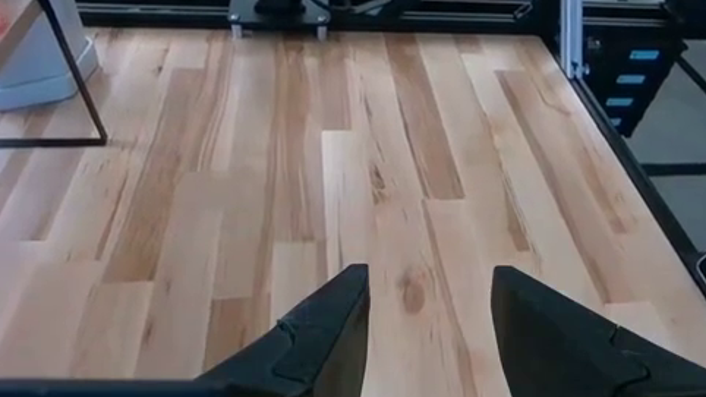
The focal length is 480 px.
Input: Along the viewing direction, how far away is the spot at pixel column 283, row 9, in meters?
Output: 0.613 m
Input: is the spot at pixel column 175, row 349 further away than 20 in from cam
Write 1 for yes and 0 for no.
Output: 0
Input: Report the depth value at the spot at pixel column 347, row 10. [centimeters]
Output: 62.6 cm
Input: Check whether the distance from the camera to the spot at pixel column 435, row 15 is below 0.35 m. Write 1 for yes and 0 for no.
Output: 0
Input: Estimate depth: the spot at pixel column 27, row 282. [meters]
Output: 0.371 m
